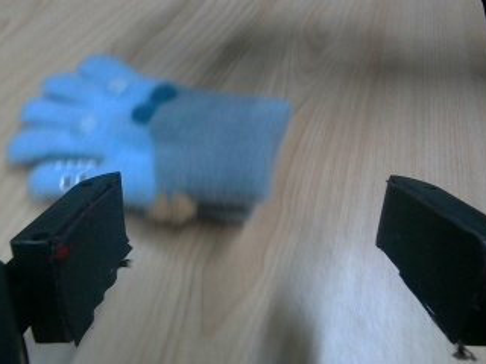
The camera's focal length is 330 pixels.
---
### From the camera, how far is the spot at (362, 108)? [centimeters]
20.7

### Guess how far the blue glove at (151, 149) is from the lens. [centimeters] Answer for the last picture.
13.6

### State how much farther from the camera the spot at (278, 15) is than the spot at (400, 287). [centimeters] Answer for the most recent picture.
12.9

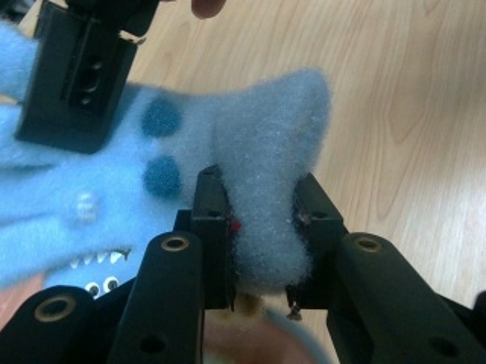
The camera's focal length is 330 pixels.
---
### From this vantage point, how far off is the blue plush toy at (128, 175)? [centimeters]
10.9

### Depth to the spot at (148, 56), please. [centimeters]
33.3

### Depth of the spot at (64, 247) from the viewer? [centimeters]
10.5

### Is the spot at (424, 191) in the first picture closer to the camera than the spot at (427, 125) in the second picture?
yes

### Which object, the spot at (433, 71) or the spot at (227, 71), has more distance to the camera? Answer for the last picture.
spot at (227, 71)

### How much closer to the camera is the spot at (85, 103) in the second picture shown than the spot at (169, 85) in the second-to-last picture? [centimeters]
6.5

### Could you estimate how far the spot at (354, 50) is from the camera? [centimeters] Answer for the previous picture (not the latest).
24.7

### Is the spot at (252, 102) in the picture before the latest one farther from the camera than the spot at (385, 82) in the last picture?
no

